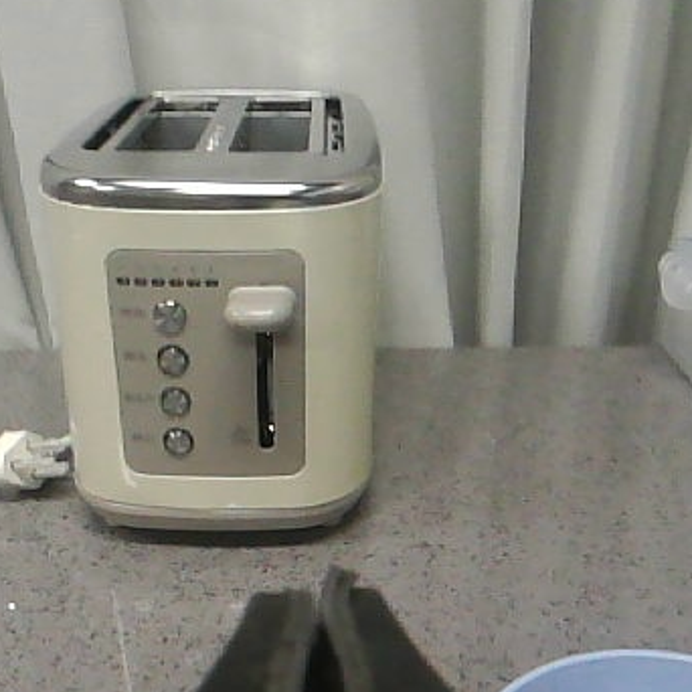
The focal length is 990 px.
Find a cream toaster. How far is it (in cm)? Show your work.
Pixel: (215, 213)
Edges: (57, 309), (375, 309)
Apparent size = 375 - 57 = 318 px
Actual size ≈ 14.0 cm
Distance = focal length * actual size / apparent size = 990 * 14.0 / 318 = 43.6 cm
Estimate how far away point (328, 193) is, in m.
0.408
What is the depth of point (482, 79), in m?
0.638
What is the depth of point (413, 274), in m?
0.689
